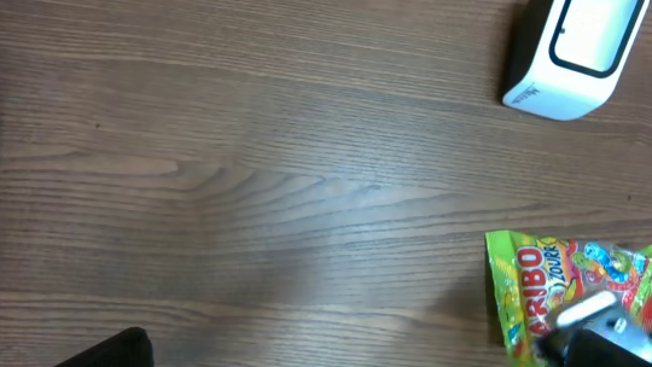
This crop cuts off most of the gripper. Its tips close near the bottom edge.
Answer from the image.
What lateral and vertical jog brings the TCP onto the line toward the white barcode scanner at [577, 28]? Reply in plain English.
To point right at the white barcode scanner at [577, 28], I need to shift 19.8 cm right and 6.8 cm up.
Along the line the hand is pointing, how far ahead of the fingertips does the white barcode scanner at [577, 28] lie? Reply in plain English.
To be level with the white barcode scanner at [577, 28], the gripper must still advance 31.0 cm.
